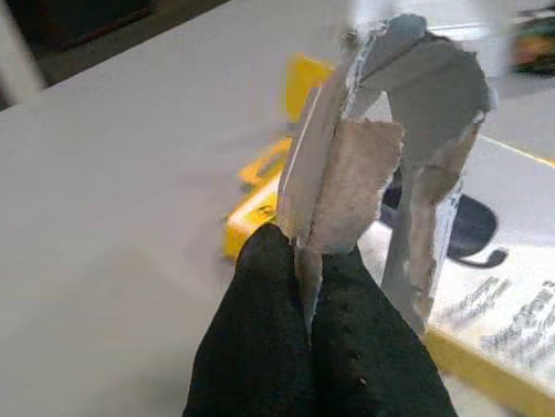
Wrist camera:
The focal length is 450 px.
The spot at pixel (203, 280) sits 21.3 centimetres from the camera.
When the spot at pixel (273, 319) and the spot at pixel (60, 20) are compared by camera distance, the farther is the spot at pixel (60, 20).
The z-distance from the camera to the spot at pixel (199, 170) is 28.8 centimetres.
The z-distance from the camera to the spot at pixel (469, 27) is 33.3 centimetres.
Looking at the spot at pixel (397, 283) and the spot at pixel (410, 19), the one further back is the spot at pixel (397, 283).
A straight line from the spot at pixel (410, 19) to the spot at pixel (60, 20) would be 93.4 centimetres long.
